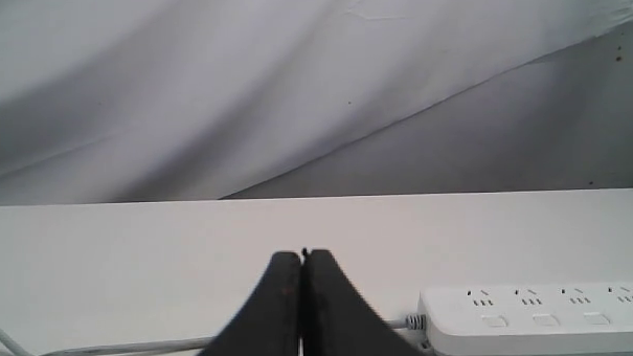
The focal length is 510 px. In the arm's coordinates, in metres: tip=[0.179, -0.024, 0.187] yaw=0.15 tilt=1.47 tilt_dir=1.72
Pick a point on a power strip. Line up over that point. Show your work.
Power strip: pixel (562, 320)
Going straight down, the gripper lands: below the picture
Offset right in the picture: about 0.215 m
Offset up in the picture: about 0.227 m
Picture right, in the arm's axes = (cos(yaw), sin(yaw)) = (cos(0.15), sin(0.15)) = (0.989, 0.149)
Picture up, in the arm's axes = (-sin(yaw), cos(yaw)) = (-0.149, 0.989)
Move = offset right * picture right + offset up * picture up = 0.215 * (0.989, 0.149) + 0.227 * (-0.149, 0.989) = (0.179, 0.257) m
Target = tip + move = (0.179, -0.024) + (0.179, 0.257) = (0.358, 0.233) m
Distance to move = sqrt(0.179^2 + 0.257^2) = 0.313 m
Lined up before the move (within 0.02 m)? 0.313 >= 0.02, so no
